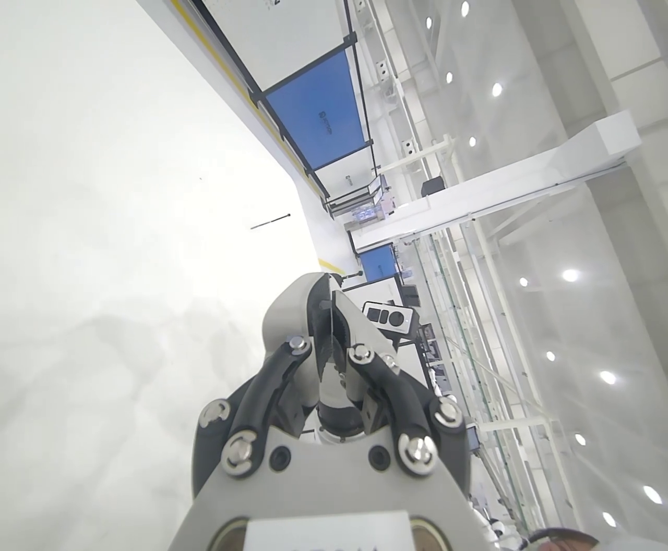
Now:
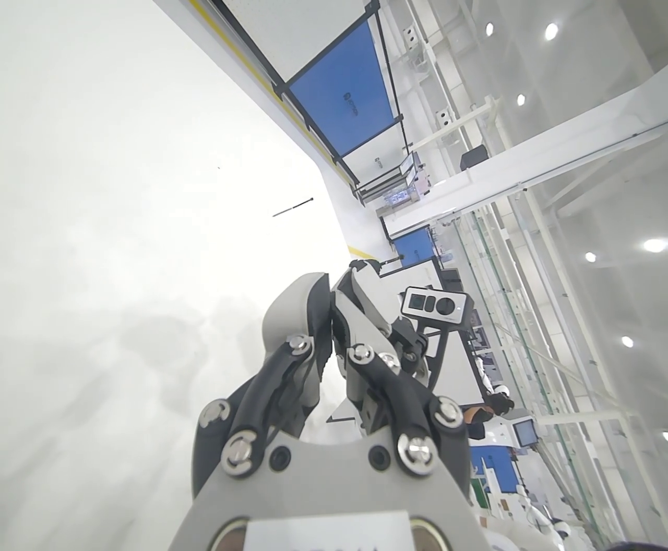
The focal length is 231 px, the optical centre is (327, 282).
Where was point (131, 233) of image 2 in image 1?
[111, 233]
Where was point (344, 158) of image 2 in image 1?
[316, 172]
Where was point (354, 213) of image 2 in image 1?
[324, 225]
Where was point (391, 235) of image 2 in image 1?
[358, 249]
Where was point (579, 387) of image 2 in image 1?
[513, 396]
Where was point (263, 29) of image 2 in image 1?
[246, 38]
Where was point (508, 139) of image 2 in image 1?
[461, 174]
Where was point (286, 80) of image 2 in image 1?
[263, 89]
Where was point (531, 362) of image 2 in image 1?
[475, 373]
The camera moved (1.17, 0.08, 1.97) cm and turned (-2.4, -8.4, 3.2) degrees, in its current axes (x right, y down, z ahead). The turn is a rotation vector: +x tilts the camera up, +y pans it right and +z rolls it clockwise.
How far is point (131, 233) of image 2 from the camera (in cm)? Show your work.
Match in image 1: (111, 233)
Lens distortion: small
With the camera's turn undone = (111, 233) rotated by (2.4, 8.4, -3.2) degrees = (164, 239)
Disparity in x = 164 - 131 = 33 px
Pixels from centre = 164 - 327 = -163 px
Depth = (focal length * move right - pixels from centre * move ahead) / disparity = (231 * 1.17 - (-163) * 1.97) / 33 = (270.27 - (-321.11)) / 33 = 591.38 / 33 = 17.9 cm
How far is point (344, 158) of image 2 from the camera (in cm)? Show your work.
Match in image 1: (316, 172)
Lens distortion: small
With the camera's turn undone = (316, 172) rotated by (2.4, 8.4, -3.2) degrees = (344, 160)
Disparity in y = 160 - 158 = 2 px, too small to triangulate
Depth: about 264.5 cm
